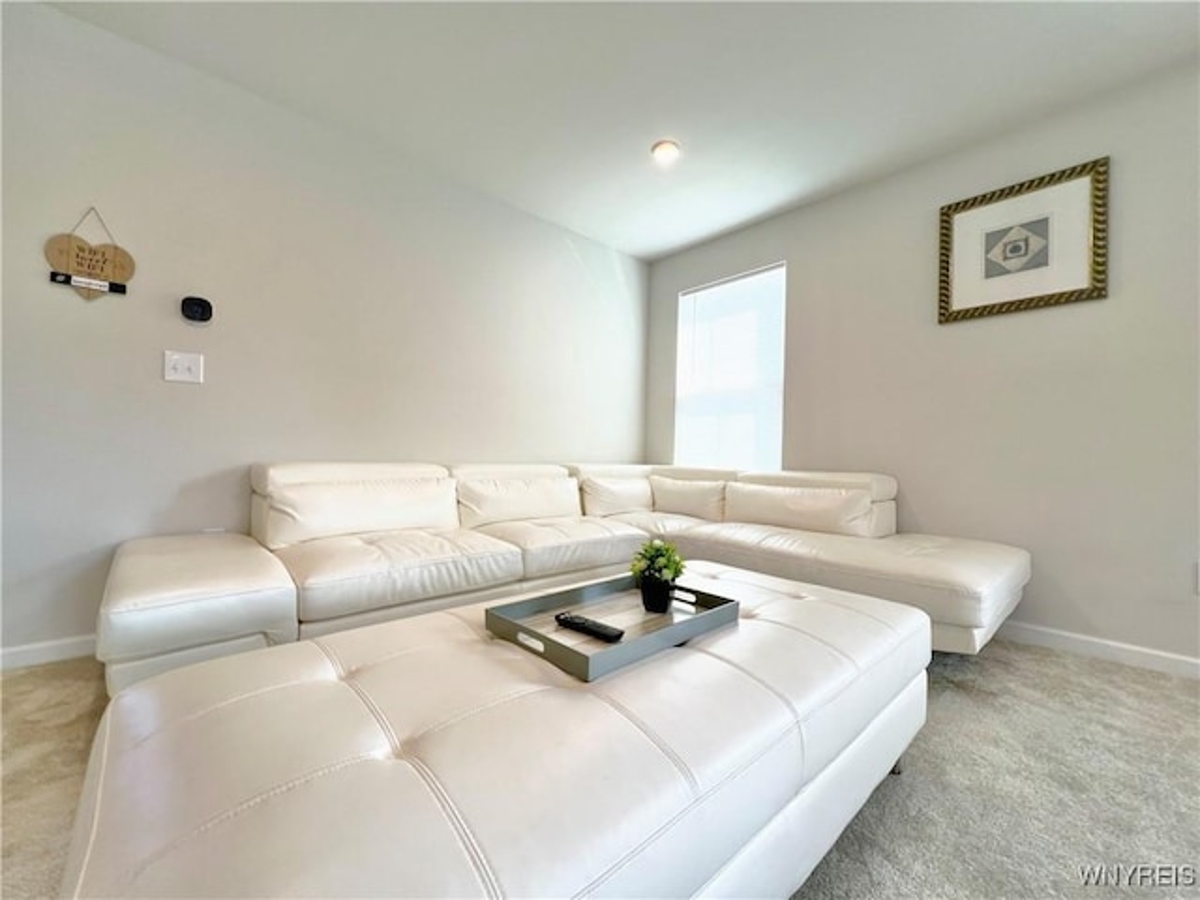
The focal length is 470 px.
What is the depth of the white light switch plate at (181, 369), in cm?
210.4
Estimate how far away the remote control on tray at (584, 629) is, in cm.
110.6
